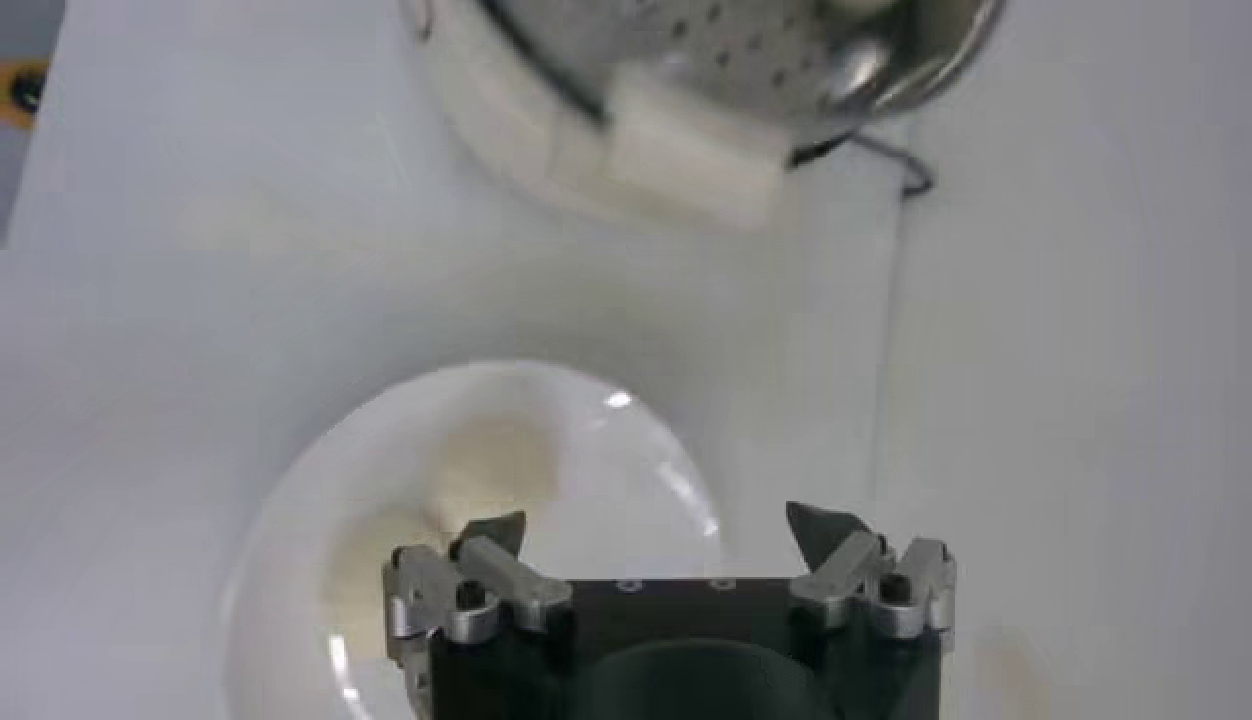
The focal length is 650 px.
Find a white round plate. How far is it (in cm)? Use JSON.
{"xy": [490, 439], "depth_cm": 40.8}
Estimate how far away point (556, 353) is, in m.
0.436
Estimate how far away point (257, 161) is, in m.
0.368
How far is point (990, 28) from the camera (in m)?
0.299
